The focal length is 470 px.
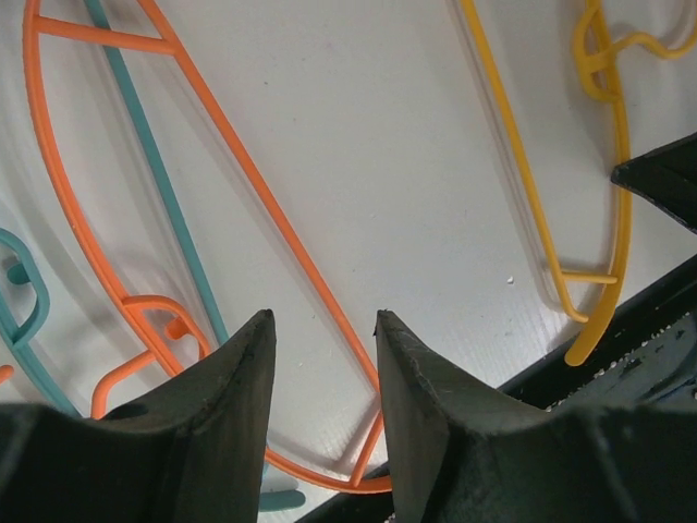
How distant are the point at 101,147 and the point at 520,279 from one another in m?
0.28

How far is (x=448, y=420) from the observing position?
65 millimetres

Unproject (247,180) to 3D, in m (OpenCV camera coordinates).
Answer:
(-0.056, -0.045, 0.259)

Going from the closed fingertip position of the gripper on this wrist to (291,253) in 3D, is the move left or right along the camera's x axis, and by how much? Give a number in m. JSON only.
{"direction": "left", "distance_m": 0.026}

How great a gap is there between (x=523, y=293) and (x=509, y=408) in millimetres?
281

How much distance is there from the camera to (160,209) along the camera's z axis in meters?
0.25

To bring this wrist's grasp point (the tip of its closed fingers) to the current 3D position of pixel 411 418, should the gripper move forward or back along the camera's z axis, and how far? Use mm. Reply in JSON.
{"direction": "back", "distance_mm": 64}

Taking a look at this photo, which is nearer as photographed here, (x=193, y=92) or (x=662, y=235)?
(x=193, y=92)

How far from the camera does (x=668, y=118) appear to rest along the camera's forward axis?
1.157 ft

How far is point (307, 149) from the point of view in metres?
0.27

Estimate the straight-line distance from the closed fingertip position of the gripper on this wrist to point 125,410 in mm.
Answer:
80

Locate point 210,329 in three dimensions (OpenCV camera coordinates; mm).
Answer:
(-80, 39, 267)

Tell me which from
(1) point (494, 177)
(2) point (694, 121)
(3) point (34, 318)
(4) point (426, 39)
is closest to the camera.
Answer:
(3) point (34, 318)

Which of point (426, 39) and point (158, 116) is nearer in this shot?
point (158, 116)

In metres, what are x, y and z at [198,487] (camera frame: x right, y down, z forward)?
(-0.020, 0.030, 0.062)

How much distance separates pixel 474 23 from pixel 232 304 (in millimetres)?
220

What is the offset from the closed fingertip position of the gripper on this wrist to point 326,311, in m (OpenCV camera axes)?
(-0.007, 0.012, 0.140)

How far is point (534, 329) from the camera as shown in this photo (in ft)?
1.14

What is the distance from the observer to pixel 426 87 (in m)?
0.28

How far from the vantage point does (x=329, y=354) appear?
0.29 m

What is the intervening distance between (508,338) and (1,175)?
1.061ft

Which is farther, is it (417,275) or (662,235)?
(662,235)

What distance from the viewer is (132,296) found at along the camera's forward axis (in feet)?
0.77

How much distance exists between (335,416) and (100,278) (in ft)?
0.55

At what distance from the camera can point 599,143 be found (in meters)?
0.34

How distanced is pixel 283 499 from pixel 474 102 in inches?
11.05

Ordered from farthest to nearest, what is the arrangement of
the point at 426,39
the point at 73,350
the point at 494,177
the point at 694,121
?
1. the point at 694,121
2. the point at 494,177
3. the point at 426,39
4. the point at 73,350
